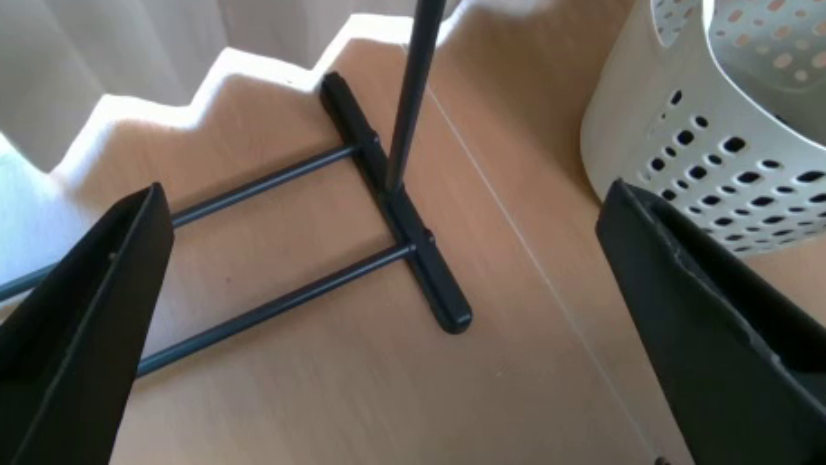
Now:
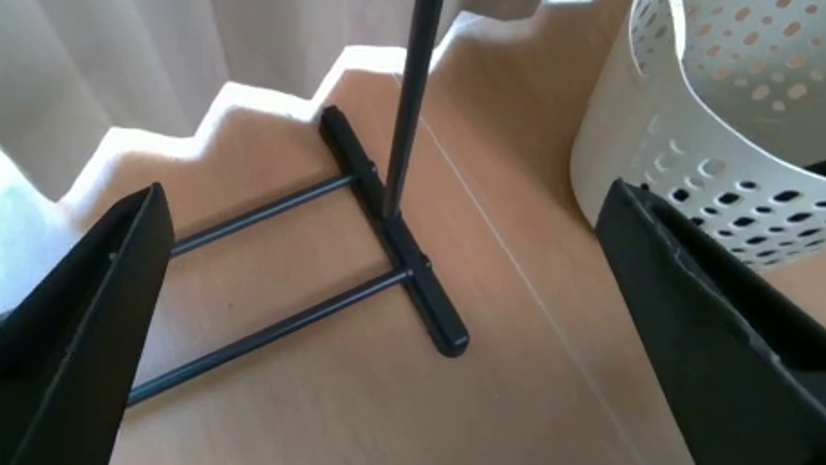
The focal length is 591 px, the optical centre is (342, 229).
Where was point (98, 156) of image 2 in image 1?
[91, 125]
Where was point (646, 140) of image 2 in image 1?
[663, 113]
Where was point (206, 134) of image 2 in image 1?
[203, 103]
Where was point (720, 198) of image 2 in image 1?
[739, 176]
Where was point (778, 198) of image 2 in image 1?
[801, 178]
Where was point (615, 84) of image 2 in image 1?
[632, 53]
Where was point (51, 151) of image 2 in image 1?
[41, 122]
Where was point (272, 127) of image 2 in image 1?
[271, 95]
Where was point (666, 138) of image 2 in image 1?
[685, 112]
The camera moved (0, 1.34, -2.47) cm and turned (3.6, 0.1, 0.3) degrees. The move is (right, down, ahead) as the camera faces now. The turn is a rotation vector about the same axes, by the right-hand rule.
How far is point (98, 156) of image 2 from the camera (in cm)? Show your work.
In image 1: (91, 125)
Lens distortion: small
Without the rotation = (91, 125) rotated by (-3.6, -0.1, -0.3) degrees = (92, 164)
Disparity in y = 164 - 156 = 8 px, too small to triangulate
Depth ~ 88.9 cm
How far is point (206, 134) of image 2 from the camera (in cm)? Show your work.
In image 1: (203, 103)
Lens distortion: small
Without the rotation = (203, 103) rotated by (-3.6, -0.1, -0.3) degrees = (203, 142)
Disparity in y = 142 - 134 = 8 px, too small to triangulate
Depth ~ 91.3 cm
